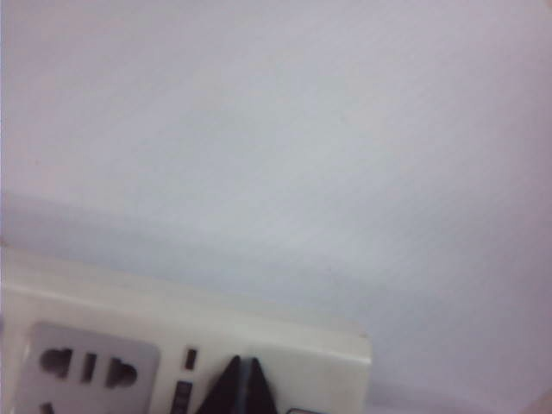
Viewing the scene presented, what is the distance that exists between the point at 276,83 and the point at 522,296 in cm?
11.7

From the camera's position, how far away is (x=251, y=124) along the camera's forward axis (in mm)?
139

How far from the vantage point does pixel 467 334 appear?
0.140m

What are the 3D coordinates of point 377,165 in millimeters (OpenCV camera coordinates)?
(34, -15, 141)

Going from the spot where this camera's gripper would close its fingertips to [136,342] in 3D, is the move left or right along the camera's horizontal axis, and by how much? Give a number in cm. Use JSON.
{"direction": "left", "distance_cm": 2.8}

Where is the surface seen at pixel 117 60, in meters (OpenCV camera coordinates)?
(-0.058, -0.052, 0.138)

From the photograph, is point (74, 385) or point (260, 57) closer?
point (74, 385)

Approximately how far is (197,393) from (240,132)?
8.4cm

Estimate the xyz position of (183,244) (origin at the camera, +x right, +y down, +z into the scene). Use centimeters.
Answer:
(-3.5, 1.3, 13.7)

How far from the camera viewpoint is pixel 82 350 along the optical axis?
9.9cm

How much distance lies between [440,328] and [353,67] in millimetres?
98

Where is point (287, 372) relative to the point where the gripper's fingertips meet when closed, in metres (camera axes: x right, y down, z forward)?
(0.010, 0.005, 0.007)

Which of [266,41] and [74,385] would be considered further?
[266,41]

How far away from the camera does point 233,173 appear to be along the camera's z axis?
0.138 metres

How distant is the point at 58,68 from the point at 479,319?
0.173 m

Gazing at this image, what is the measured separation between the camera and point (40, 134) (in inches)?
5.36

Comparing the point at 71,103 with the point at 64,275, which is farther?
the point at 71,103

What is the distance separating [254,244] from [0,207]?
8.8 centimetres

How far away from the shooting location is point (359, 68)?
0.141 m

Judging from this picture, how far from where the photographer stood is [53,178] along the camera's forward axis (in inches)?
5.34

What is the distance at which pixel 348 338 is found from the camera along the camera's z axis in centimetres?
10.7

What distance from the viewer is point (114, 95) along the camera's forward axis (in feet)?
0.451

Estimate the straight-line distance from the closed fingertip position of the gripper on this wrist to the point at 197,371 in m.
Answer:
0.014

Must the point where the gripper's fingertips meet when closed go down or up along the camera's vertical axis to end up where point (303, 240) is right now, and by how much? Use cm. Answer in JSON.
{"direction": "up", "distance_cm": 2.6}

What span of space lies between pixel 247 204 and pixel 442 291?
0.076m
